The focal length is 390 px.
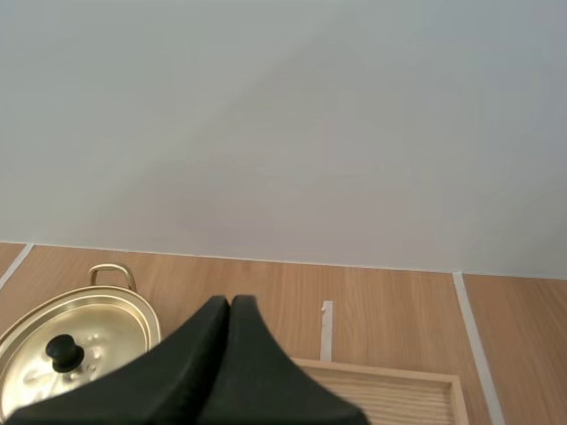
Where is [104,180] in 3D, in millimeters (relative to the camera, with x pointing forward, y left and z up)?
(481, 224, 40)

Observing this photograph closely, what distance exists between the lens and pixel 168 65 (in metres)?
0.368

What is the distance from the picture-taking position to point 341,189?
1.467ft

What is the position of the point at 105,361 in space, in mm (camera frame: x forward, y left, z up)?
(359, 166, -138)

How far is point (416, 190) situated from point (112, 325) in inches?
13.87

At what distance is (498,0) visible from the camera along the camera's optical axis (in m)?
0.303

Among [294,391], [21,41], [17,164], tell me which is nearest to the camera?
[294,391]

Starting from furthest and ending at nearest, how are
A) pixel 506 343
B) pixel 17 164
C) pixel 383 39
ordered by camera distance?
pixel 17 164 → pixel 506 343 → pixel 383 39

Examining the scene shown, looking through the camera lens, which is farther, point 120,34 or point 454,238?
point 454,238

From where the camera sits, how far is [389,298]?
48.7cm

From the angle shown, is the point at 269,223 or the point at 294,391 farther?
the point at 269,223

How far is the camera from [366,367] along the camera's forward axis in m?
0.397

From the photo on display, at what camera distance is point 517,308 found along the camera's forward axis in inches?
18.41

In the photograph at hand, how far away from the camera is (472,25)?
31.7 cm

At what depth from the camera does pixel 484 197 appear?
1.412ft

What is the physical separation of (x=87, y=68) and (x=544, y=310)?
57.1 cm

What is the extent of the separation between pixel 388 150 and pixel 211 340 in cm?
35.4

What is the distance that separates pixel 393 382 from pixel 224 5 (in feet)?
1.278

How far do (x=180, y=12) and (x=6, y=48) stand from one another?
0.615ft

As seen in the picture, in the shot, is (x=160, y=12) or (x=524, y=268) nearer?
(x=160, y=12)

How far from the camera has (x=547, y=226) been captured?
44.7 cm

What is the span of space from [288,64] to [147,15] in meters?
0.132

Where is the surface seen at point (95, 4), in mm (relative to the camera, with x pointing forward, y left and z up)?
(335, 166, 184)
